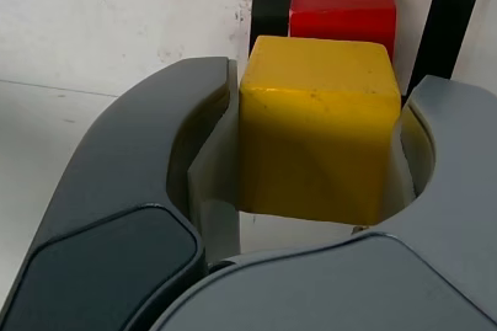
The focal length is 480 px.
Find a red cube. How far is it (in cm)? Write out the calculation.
Position in the image: (346, 9)
Edge pixels: (290, 8), (396, 19)
Size in pixels = sqrt((396 - 290)**2 + (19 - 8)**2) = 107 px
Physical size ~ 3.9 cm
Depth = focal length * physical size / size in pixels = 480 * 3.9 / 107 = 17.5 cm
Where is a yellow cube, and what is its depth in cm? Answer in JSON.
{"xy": [319, 101], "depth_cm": 11.0}
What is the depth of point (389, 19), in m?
0.176
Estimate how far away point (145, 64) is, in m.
0.249
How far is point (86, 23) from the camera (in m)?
0.242
